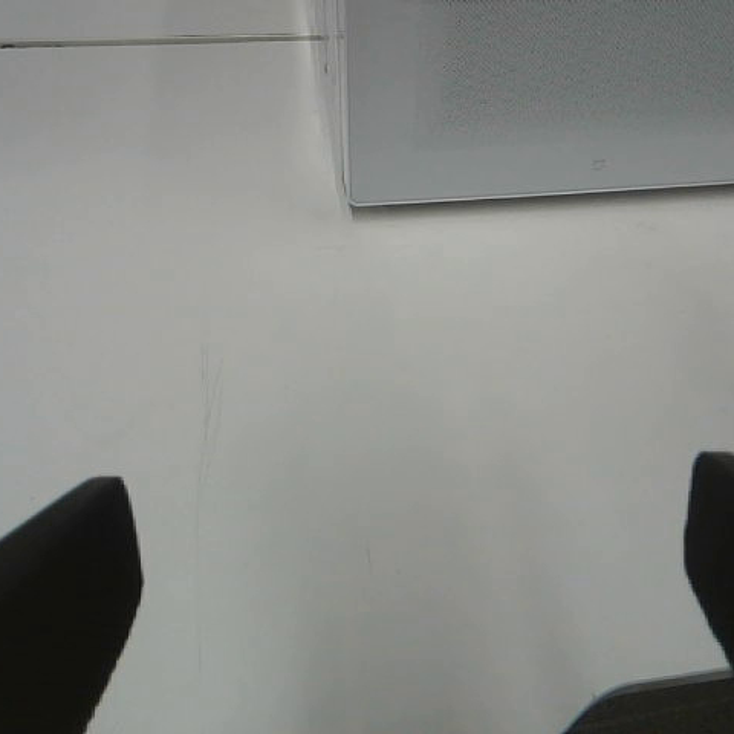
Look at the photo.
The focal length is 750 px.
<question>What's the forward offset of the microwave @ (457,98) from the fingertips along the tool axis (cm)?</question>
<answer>The approach depth from the fingertips to the microwave @ (457,98) is about 38.6 cm.</answer>
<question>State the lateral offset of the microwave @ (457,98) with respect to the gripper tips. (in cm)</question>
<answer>The side offset from the fingertips to the microwave @ (457,98) works out to 3.1 cm to the right.</answer>
